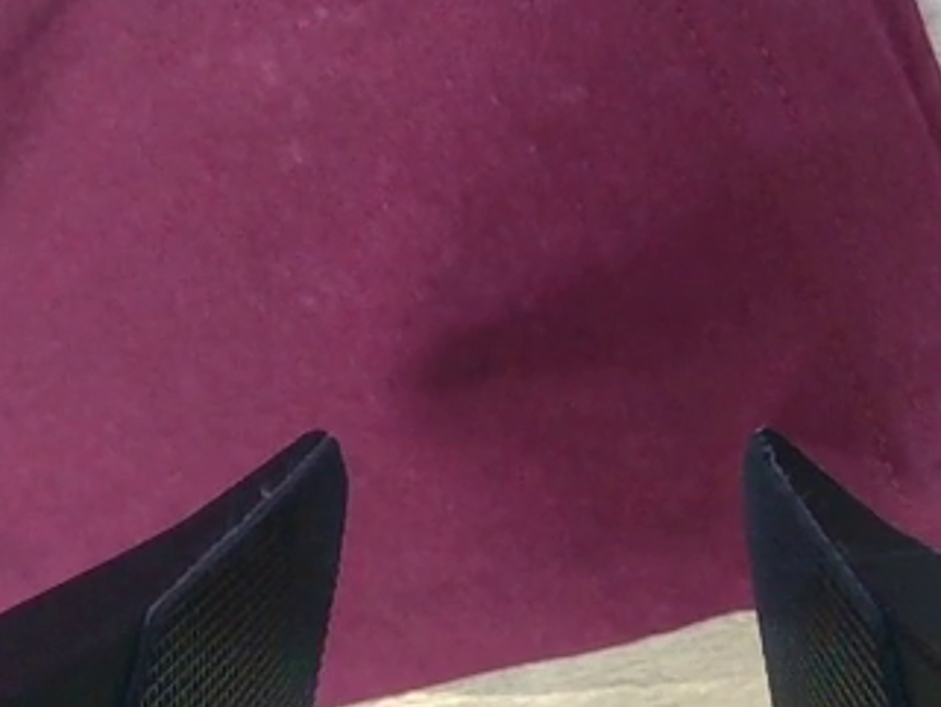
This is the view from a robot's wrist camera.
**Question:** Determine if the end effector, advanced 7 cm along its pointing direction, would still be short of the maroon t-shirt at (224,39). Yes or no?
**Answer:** no

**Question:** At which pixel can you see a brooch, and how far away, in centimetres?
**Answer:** not visible

